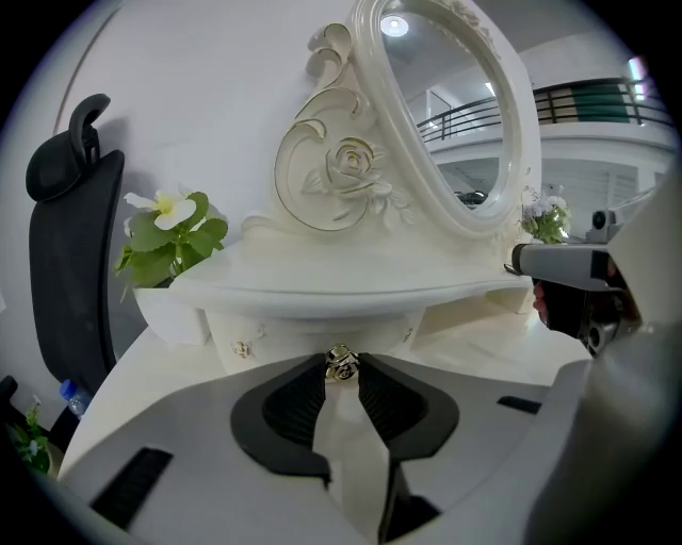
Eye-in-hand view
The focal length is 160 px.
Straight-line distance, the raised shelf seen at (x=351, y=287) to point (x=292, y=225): 13 cm.
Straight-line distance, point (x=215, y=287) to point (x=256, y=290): 2 cm.
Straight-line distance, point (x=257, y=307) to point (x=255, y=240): 13 cm.
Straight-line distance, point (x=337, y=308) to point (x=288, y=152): 17 cm.
